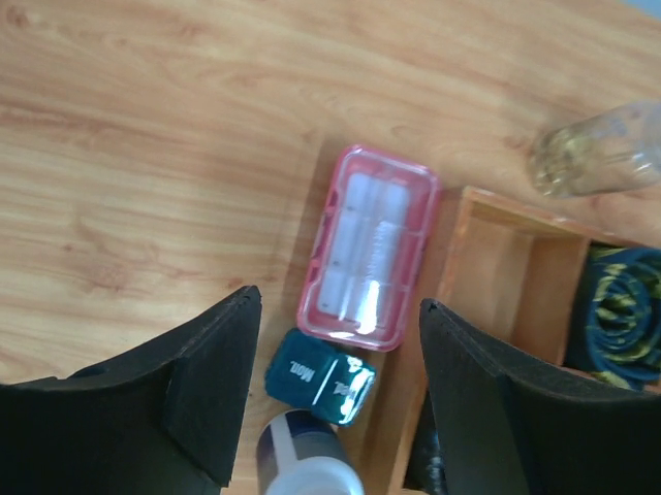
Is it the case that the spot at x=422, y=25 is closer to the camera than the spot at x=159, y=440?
No
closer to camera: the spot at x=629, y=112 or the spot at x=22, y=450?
The spot at x=22, y=450
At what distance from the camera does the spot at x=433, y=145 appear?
26.9 centimetres
